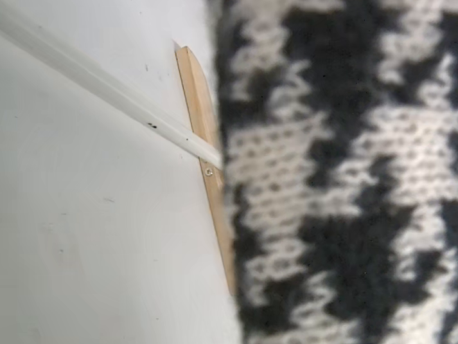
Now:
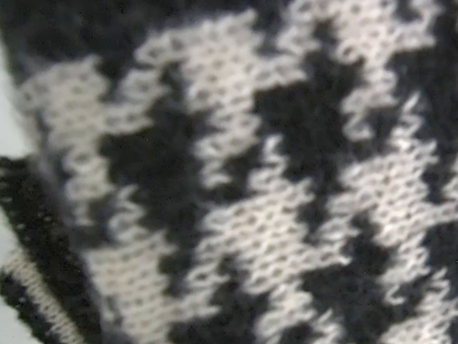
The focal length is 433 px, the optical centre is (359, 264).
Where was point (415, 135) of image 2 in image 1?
moved
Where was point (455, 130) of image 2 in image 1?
moved
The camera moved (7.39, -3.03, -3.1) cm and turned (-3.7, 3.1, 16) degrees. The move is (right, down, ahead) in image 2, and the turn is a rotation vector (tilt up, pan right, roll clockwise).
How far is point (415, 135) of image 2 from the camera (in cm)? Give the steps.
Same point in image 1: it moved, so can't triangulate
Estimated depth ≈ 6.7 cm
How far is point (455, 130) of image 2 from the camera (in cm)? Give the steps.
Same point in image 1: it moved, so can't triangulate
Estimated depth ≈ 6.8 cm
